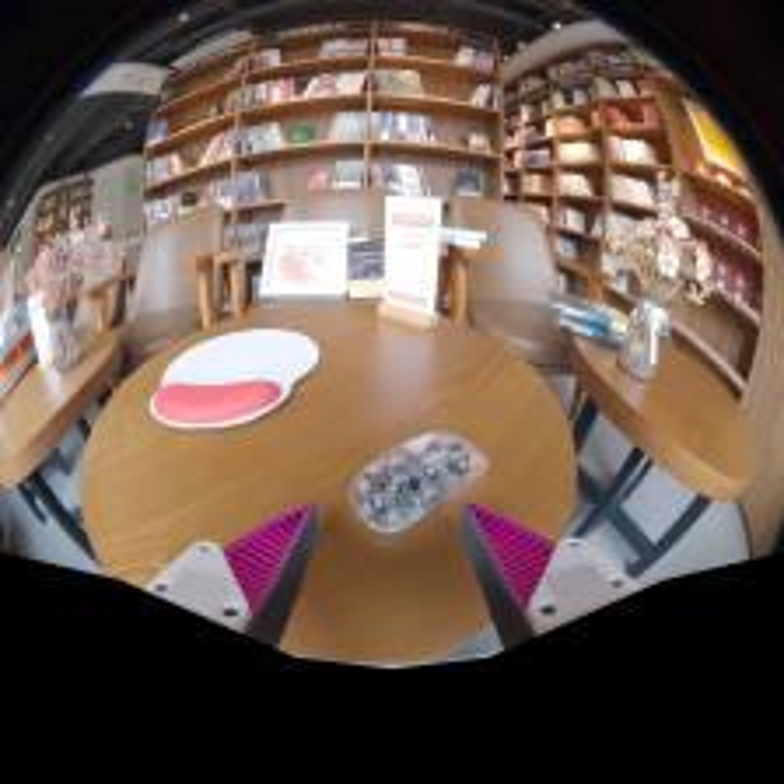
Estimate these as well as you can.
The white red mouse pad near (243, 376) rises 0.8 inches from the table.
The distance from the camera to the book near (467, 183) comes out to 67.9 inches.
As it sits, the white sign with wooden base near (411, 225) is 8.0 inches tall.
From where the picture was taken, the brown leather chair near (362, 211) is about 39.9 inches away.
